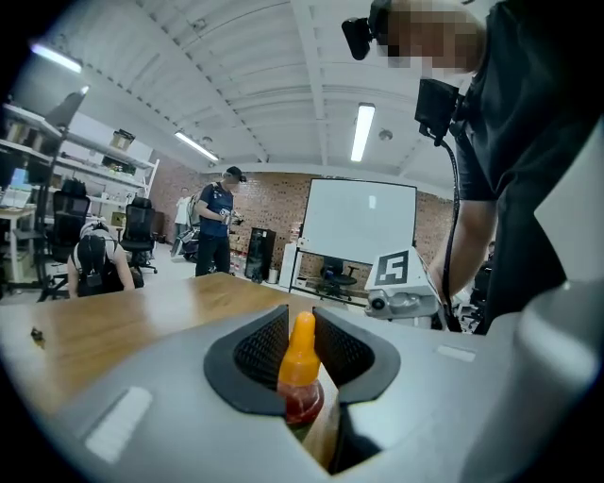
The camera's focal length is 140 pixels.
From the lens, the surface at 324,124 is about 1.87 meters away.
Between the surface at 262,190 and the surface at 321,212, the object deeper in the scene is the surface at 262,190.
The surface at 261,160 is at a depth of 3.28 meters.
